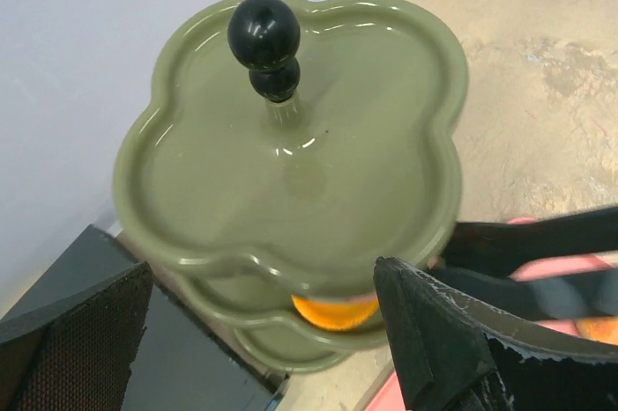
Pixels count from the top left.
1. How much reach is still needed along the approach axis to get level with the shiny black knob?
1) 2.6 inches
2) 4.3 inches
1
